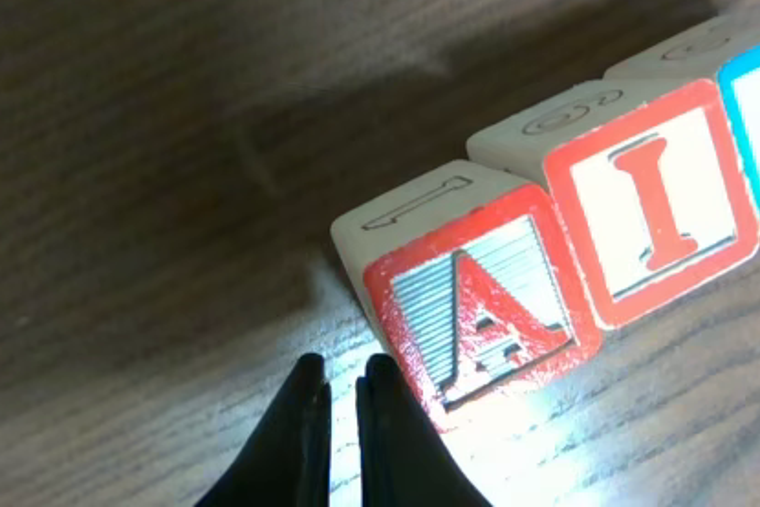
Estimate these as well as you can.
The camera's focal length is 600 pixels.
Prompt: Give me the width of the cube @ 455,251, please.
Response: 3.0 centimetres

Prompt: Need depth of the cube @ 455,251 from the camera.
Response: 8.4 centimetres

